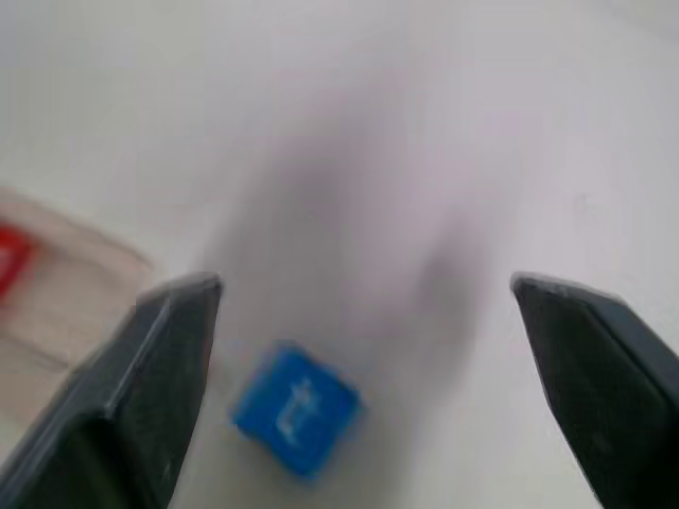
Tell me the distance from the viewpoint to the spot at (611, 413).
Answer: 2.6in
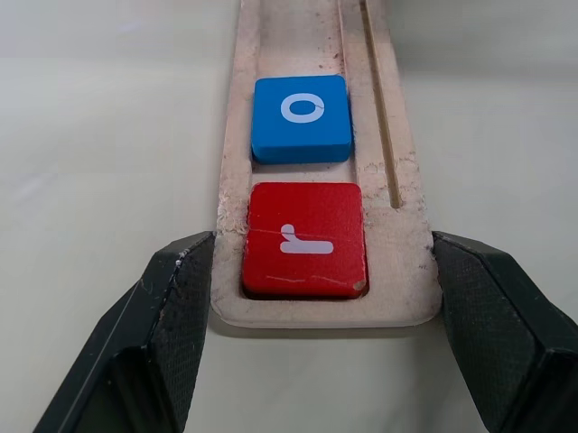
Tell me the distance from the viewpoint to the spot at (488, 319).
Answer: 2.8in
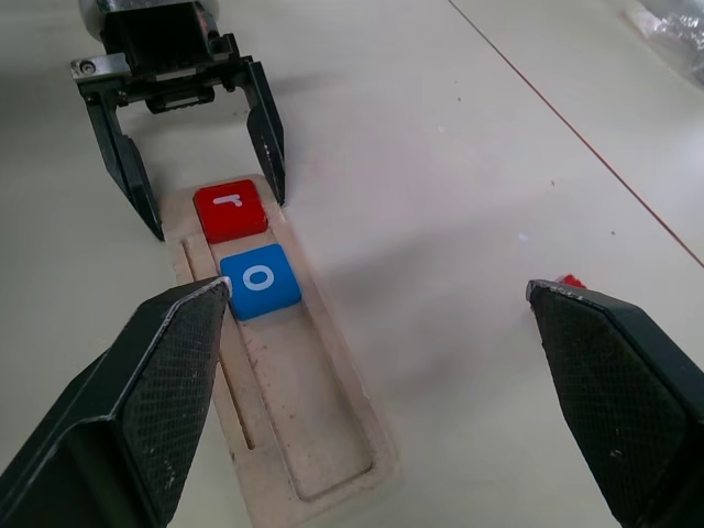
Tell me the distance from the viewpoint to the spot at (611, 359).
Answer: 2.8in
